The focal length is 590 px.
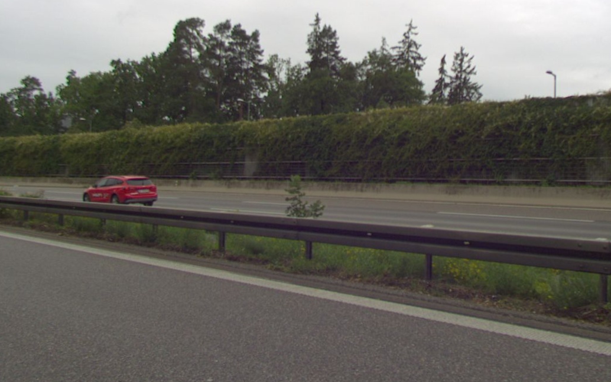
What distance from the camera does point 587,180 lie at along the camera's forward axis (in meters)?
25.4

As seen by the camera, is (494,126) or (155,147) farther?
(155,147)

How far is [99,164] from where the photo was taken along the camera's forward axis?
56409 mm

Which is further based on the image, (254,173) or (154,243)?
(254,173)

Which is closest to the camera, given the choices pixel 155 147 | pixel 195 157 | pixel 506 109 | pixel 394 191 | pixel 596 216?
pixel 596 216

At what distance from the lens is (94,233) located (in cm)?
1312

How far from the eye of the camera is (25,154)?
6587cm

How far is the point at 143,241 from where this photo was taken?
438 inches

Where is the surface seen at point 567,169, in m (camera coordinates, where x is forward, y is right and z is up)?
(25.95, 11.90, 0.96)

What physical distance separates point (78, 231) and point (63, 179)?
50.6 metres

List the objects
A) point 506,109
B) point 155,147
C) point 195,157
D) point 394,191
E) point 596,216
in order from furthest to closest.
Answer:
point 155,147 → point 195,157 → point 394,191 → point 506,109 → point 596,216

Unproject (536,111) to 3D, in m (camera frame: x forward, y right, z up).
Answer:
(27.05, 10.94, 3.63)

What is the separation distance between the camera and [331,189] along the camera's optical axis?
33.6 meters

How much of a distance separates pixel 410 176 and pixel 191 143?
20454mm

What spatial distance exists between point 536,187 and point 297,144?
16056 millimetres

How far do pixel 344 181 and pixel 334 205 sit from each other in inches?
196

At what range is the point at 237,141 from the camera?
42.3 meters

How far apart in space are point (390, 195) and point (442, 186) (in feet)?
9.17

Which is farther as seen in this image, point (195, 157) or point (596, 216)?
point (195, 157)

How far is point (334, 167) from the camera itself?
1420 inches

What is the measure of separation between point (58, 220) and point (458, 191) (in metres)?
18.7

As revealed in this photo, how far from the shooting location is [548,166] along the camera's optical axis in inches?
1056

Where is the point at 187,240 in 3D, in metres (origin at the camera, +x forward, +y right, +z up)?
(10.15, -1.96, -0.80)
